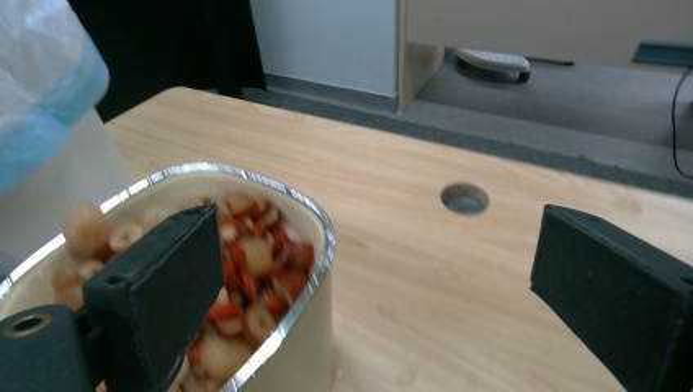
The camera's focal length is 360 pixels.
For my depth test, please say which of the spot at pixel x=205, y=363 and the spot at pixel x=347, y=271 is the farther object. The spot at pixel x=347, y=271
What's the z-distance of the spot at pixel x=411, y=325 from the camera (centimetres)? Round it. ~28 centimeters
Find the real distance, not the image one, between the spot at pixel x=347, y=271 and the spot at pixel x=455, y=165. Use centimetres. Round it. ~19 centimeters
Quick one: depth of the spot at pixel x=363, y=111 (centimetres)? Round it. ~170 centimeters
